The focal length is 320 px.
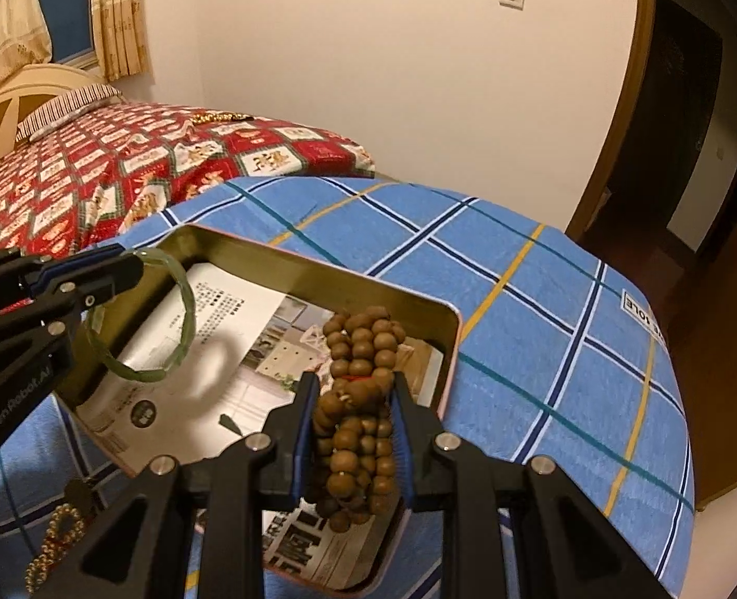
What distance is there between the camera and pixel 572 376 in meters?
0.19

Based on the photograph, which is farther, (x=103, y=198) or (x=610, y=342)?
(x=103, y=198)

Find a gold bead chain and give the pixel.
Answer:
[54,545]

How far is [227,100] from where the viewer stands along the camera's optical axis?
1.63m

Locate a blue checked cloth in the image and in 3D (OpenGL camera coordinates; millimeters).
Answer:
[541,279], at (150, 17, -246)

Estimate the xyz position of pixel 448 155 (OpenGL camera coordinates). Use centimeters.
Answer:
(33.6, 58.6, -118.5)

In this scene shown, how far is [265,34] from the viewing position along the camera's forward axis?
3.885 ft

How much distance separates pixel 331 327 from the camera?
0.406 ft

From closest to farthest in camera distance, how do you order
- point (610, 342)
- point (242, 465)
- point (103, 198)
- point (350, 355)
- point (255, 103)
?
1. point (242, 465)
2. point (350, 355)
3. point (610, 342)
4. point (103, 198)
5. point (255, 103)

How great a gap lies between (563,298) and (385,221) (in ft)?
0.56

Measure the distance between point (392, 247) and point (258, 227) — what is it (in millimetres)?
116

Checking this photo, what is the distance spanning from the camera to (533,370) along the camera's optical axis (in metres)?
0.19

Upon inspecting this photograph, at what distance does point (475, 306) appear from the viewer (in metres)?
0.23

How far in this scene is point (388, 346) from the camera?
11.1cm

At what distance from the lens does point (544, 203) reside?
1074 mm

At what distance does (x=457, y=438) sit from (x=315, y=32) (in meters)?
1.64

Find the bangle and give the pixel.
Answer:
(188, 331)

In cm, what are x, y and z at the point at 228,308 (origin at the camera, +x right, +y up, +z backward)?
(-9.6, -0.6, -20.5)

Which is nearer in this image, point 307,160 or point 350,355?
point 350,355

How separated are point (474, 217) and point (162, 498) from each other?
0.31 meters
